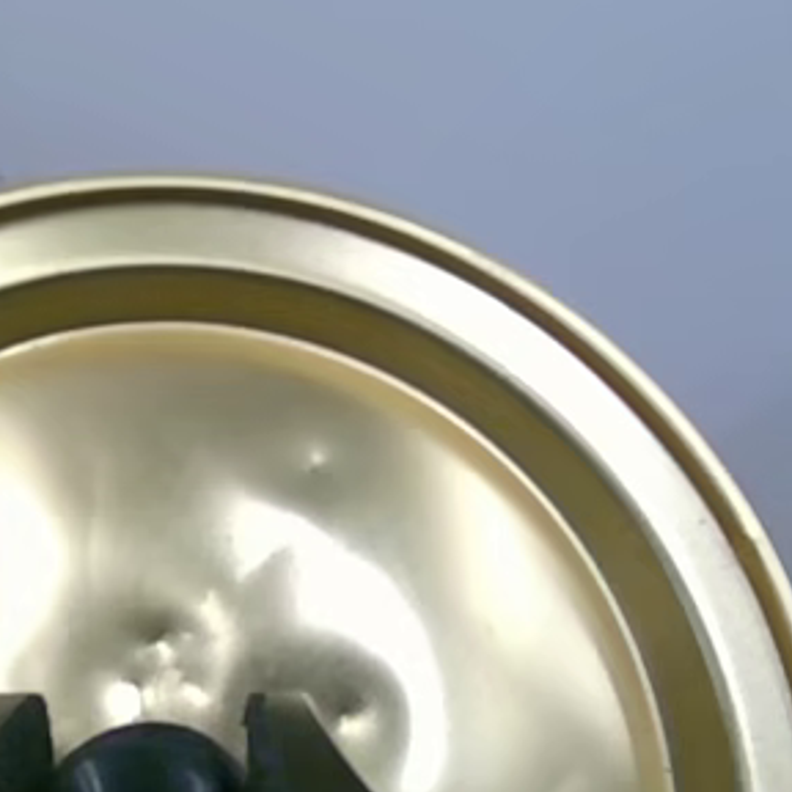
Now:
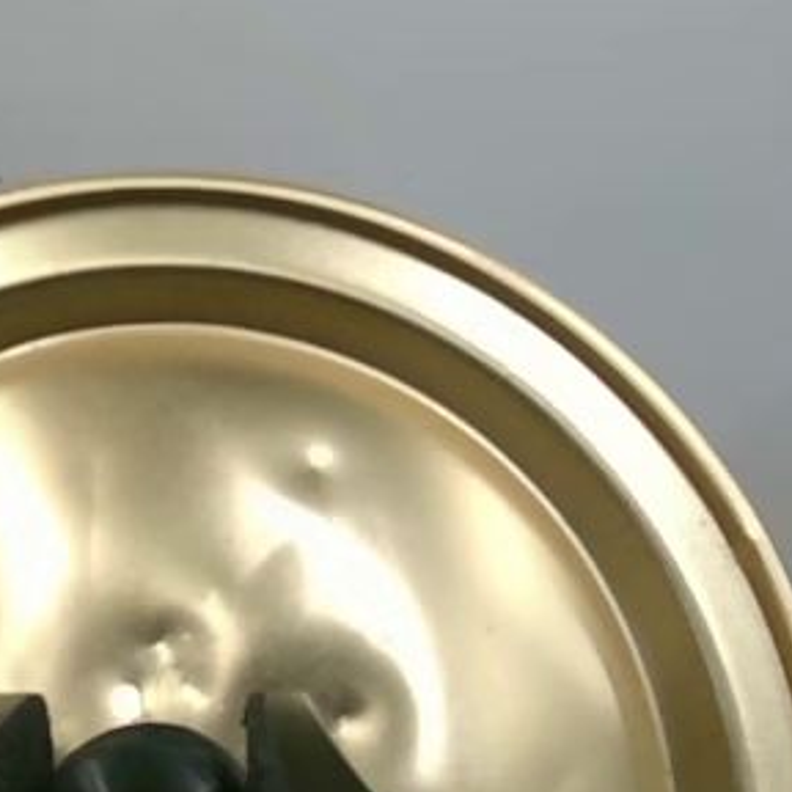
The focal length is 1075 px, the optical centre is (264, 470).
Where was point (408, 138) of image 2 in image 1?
out of view
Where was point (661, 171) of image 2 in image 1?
out of view
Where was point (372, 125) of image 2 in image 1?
out of view
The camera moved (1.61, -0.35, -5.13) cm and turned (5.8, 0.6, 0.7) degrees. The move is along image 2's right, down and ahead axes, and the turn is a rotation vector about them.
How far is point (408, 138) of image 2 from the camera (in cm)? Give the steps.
Same point in image 1: out of view, so can't triangulate
Depth ~ 31.6 cm
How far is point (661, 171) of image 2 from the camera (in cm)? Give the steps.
Same point in image 1: out of view, so can't triangulate
Depth ~ 34.9 cm
